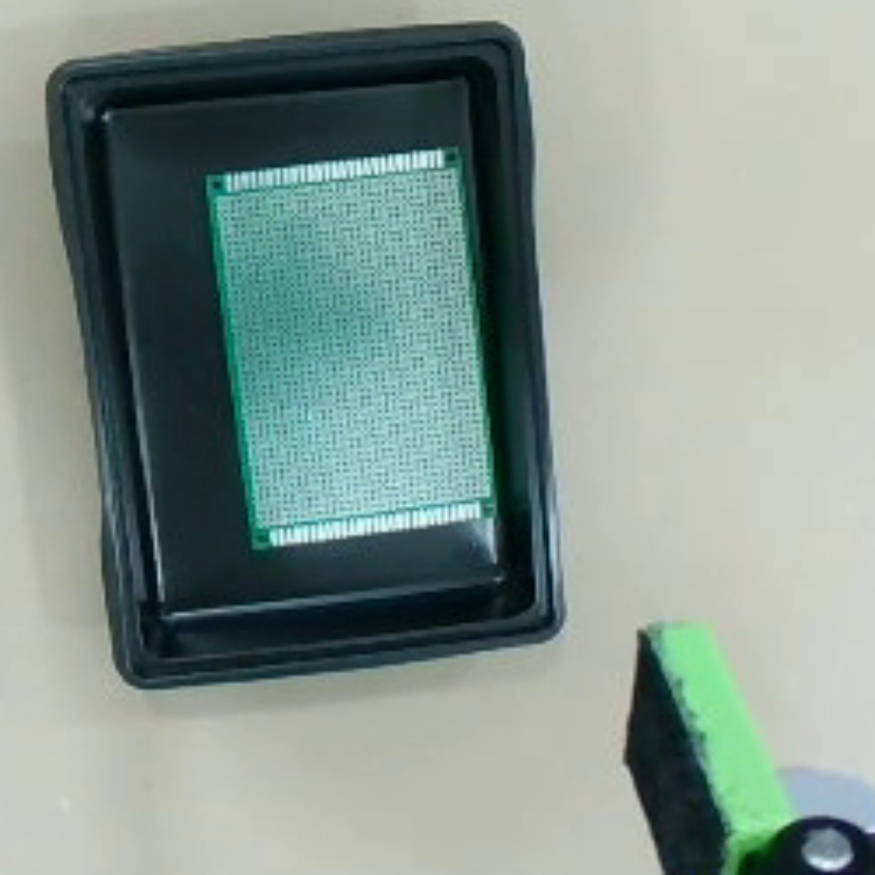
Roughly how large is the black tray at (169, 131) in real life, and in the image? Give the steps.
Real span ≈ 18.9 cm
Edge pixels: (279, 41), (349, 664)
Span in pixels = √((349 − 279)² + (664 − 41)²) = 627 px
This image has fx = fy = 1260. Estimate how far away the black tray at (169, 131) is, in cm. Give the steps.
Distance from the camera = focal length × real span / span in pixels = 1260 × 18.9 / 627 = 38.0 cm
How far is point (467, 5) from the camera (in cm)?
39.2
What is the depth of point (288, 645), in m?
0.378
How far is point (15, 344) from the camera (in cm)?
38.9
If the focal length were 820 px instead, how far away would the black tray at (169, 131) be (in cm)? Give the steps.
Distance from the camera = focal length × real span / span in pixels = 820 × 18.9 / 627 = 24.7 cm
